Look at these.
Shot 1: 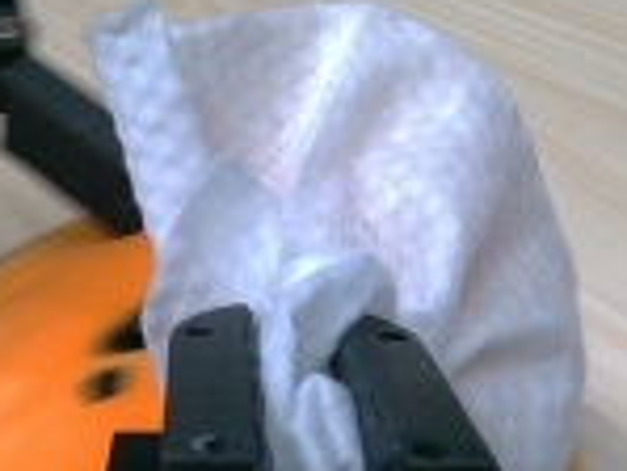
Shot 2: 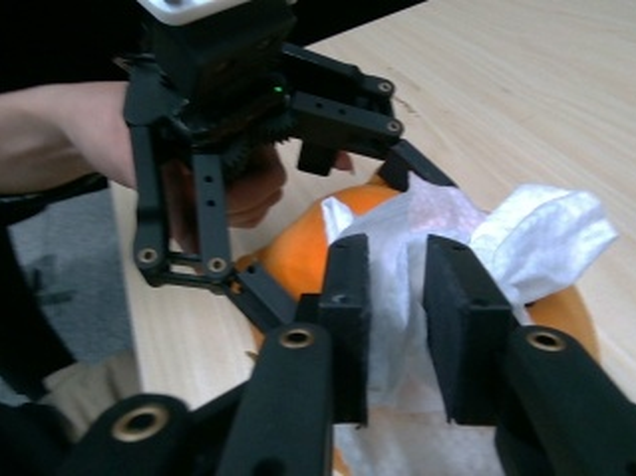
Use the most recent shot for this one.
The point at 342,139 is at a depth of 19.0 centimetres.
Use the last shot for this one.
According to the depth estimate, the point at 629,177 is 26.9 centimetres from the camera.
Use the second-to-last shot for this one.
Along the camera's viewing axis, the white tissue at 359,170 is 11.4 centimetres out.
